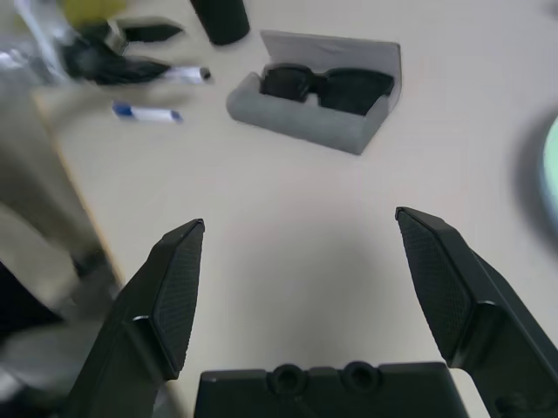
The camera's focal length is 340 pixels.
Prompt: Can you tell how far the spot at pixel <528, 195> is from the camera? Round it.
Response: 10 in.

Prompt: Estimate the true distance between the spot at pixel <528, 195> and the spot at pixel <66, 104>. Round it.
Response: 21 in.

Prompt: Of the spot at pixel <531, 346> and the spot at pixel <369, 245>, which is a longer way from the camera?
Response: The spot at pixel <369, 245>.

